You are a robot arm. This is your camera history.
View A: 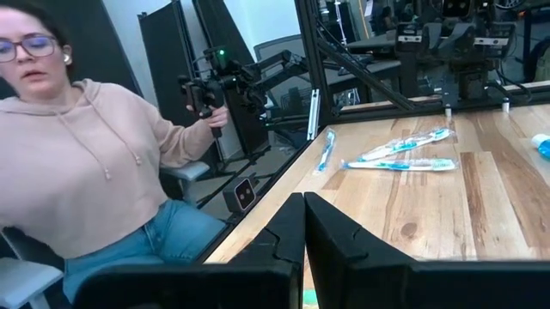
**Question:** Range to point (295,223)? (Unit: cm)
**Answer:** It's roughly 7.6 cm from the lens.

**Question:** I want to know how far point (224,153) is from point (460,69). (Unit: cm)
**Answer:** Around 282.9 cm, point to point.

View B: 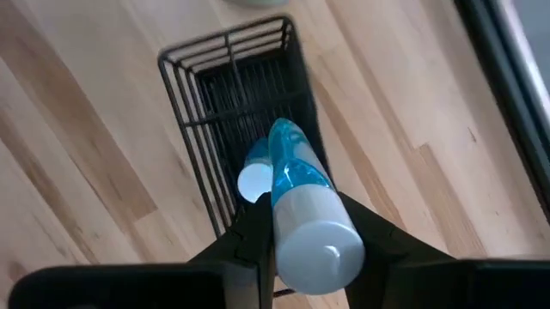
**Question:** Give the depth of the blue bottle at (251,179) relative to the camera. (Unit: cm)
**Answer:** Maybe 14.6 cm.

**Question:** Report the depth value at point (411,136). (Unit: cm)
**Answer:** I'd say 24.7 cm.

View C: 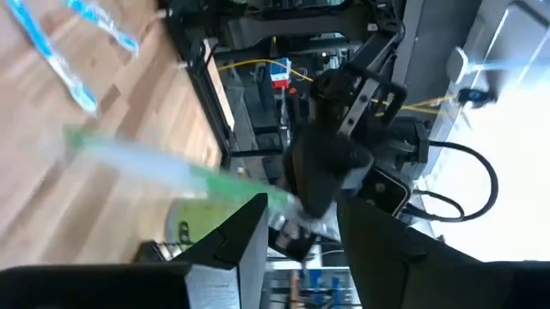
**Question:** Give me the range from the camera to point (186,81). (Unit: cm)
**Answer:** About 61.6 cm.

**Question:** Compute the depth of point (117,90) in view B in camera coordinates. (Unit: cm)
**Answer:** I'd say 23.8 cm.

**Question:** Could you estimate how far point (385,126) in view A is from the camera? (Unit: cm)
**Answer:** Estimated at 68.7 cm.

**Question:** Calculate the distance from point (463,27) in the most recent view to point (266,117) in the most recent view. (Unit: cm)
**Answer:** roughly 267.3 cm

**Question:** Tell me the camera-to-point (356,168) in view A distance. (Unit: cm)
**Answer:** Estimated at 51.9 cm.

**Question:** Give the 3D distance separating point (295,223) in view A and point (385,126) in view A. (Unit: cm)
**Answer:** Best guess: 66.8 cm.

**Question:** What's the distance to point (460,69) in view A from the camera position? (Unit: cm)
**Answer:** I'd say 63.3 cm.

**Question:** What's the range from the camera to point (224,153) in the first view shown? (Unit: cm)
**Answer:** Roughly 324.8 cm from the viewpoint.

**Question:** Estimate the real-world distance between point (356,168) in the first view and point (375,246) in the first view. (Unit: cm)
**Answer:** Around 47.1 cm, point to point.

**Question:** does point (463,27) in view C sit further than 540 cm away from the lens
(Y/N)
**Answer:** N

